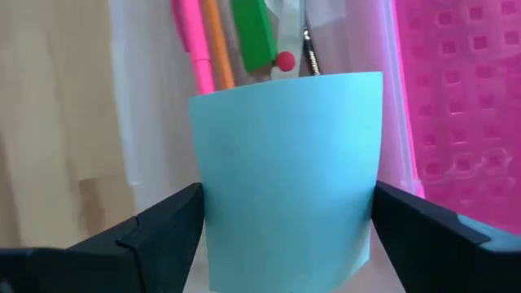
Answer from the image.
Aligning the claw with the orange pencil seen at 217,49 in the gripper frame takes 0.038 metres left and 0.056 metres up.
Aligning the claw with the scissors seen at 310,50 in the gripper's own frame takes 0.014 metres right and 0.055 metres up.
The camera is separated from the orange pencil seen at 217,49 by 0.148 metres.
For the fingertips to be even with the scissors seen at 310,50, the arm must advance 0.060 metres.
